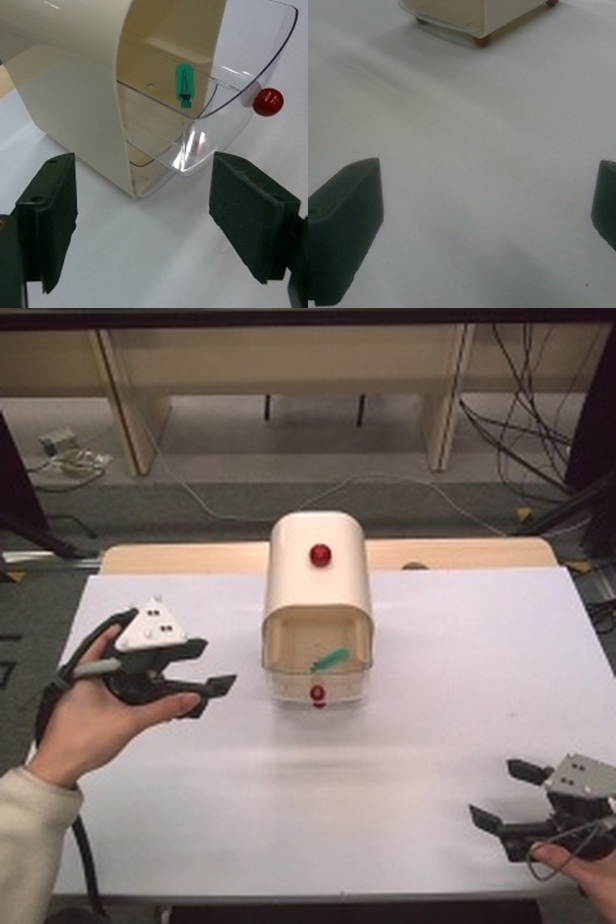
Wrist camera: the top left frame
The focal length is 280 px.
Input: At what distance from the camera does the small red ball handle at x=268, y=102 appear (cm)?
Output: 17.5 cm
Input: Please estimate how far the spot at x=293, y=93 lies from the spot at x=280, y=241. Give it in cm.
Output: 35.5 cm
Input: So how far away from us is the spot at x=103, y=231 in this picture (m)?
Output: 0.274 m
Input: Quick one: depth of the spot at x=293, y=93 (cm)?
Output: 38.3 cm
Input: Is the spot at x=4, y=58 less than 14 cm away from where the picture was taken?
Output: No
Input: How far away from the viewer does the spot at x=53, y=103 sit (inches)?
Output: 9.2 in
